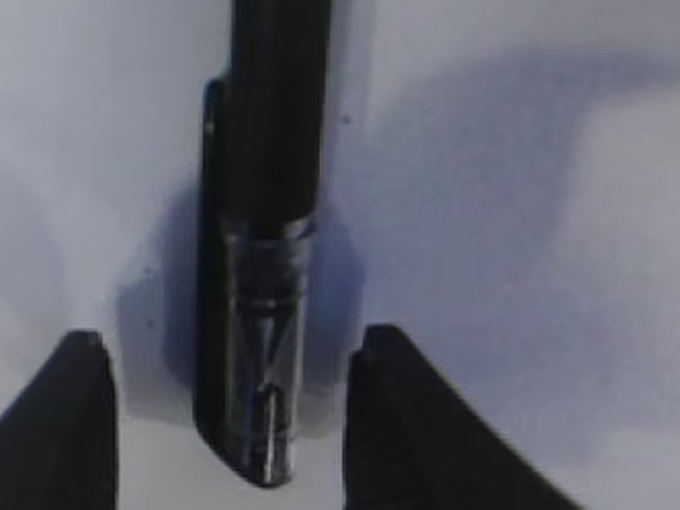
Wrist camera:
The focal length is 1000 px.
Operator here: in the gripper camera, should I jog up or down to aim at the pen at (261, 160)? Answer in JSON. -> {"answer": "up"}
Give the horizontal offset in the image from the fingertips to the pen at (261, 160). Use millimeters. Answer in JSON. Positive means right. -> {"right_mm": 4}
